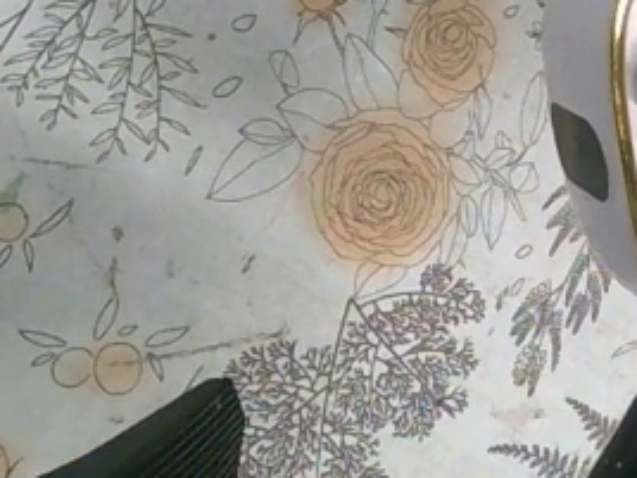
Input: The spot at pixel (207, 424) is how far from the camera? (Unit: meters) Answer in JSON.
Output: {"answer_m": 0.135}
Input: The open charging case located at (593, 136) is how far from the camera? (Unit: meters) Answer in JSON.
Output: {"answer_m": 0.130}
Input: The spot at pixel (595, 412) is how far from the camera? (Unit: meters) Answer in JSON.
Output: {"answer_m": 0.301}
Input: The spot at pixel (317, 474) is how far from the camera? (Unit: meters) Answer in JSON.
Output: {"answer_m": 0.274}
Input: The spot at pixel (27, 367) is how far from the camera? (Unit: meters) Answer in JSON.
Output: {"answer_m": 0.246}
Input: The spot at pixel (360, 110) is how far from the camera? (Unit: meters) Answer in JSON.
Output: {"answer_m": 0.261}
